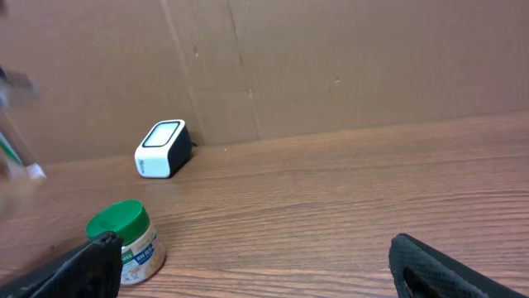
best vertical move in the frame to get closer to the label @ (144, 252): down
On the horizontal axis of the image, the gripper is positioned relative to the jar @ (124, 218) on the right.
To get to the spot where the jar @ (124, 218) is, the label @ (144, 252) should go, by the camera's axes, 2.0 cm to the left, 4.2 cm up and 0.7 cm back.
